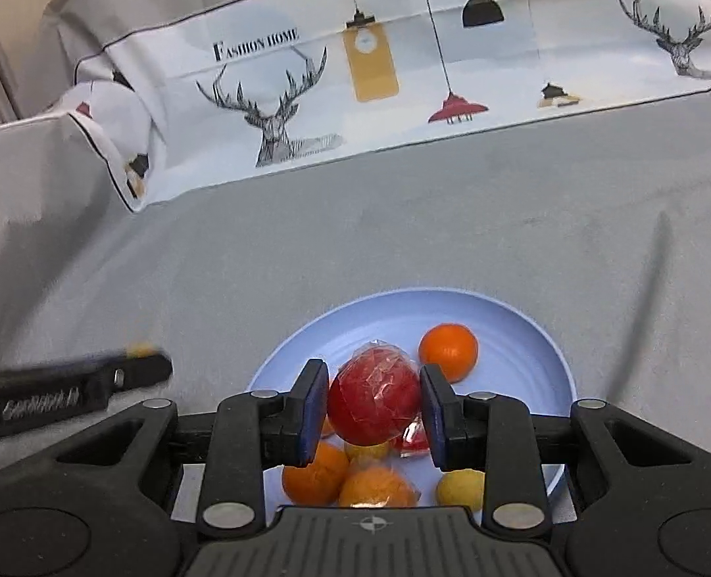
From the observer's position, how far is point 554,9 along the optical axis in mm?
555

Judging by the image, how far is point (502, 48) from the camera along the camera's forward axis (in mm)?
599

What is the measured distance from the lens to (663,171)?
0.411m

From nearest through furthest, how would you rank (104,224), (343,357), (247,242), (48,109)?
(343,357)
(247,242)
(104,224)
(48,109)

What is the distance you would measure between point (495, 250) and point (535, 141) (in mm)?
198

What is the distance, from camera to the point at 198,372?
1.212 ft

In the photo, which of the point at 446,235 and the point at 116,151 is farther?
the point at 116,151

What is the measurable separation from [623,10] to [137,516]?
2.456ft

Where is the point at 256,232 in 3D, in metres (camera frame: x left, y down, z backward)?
(0.104, -0.058, -0.508)

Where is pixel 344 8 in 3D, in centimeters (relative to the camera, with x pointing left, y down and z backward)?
(1.9, -38.6, -60.4)

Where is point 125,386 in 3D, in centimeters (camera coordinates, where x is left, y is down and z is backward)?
(10.8, 4.7, -21.2)

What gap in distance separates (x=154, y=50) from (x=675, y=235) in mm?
704

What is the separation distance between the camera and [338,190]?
1.763ft

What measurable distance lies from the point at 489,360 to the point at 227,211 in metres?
0.373

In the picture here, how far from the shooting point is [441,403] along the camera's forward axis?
0.108m

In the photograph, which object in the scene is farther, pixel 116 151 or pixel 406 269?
pixel 116 151

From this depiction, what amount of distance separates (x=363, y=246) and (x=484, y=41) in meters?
0.373

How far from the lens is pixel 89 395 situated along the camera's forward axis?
18.0 centimetres

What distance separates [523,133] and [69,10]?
0.743 meters

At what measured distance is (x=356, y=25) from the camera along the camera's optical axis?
0.614 m

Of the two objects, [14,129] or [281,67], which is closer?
[14,129]

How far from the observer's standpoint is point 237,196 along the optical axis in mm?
583

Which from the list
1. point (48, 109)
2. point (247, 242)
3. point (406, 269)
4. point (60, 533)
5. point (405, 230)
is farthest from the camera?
point (48, 109)
